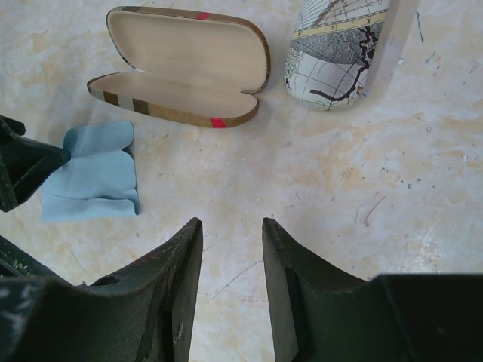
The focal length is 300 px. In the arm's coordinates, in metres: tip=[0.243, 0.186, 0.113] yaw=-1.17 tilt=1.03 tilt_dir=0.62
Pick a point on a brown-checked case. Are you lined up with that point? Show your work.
Brown-checked case: at (200, 63)
Going straight down, the gripper lands at: (279, 221)
Offset right in the picture ≈ -0.071 m
Offset up in the picture ≈ 0.147 m
Picture right, in the arm's axes = (cos(yaw), sin(yaw)) = (cos(-1.17), sin(-1.17)) = (0.390, -0.921)
Picture up, in the arm's axes = (-sin(yaw), cos(yaw)) = (0.921, 0.390)
Move = offset right * picture right + offset up * picture up = -0.071 * (0.390, -0.921) + 0.147 * (0.921, 0.390) = (0.108, 0.123) m
Target = tip + move = (0.243, 0.186) + (0.108, 0.123) = (0.351, 0.309) m
Distance to move = sqrt(0.108^2 + 0.123^2) = 0.164 m
Lined up (within 0.02 m)? 0.164 >= 0.02, so no
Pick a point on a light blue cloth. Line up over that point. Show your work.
Light blue cloth: at (93, 186)
Going straight down, the gripper lands at: (279, 221)
Offset right in the picture ≈ -0.203 m
Offset up in the picture ≈ 0.036 m
Picture right, in the arm's axes = (cos(yaw), sin(yaw)) = (cos(-1.17), sin(-1.17)) = (0.390, -0.921)
Picture up, in the arm's axes = (-sin(yaw), cos(yaw)) = (0.921, 0.390)
Move = offset right * picture right + offset up * picture up = -0.203 * (0.390, -0.921) + 0.036 * (0.921, 0.390) = (-0.046, 0.201) m
Target = tip + move = (0.243, 0.186) + (-0.046, 0.201) = (0.197, 0.387) m
Distance to move = sqrt((-0.046)^2 + 0.201^2) = 0.206 m
Lined up already (within 0.02 m)? 0.206 >= 0.02, so no
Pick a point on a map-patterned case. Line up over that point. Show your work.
Map-patterned case: at (337, 32)
Going straight down, the gripper lands at: (279, 221)
Offset right in the picture ≈ 0.053 m
Offset up in the picture ≈ 0.130 m
Picture right, in the arm's axes = (cos(yaw), sin(yaw)) = (cos(-1.17), sin(-1.17)) = (0.390, -0.921)
Picture up, in the arm's axes = (-sin(yaw), cos(yaw)) = (0.921, 0.390)
Move = offset right * picture right + offset up * picture up = 0.053 * (0.390, -0.921) + 0.130 * (0.921, 0.390) = (0.140, 0.002) m
Target = tip + move = (0.243, 0.186) + (0.140, 0.002) = (0.383, 0.188) m
Distance to move = sqrt(0.140^2 + 0.002^2) = 0.140 m
Lined up already (within 0.02 m)? 0.140 >= 0.02, so no
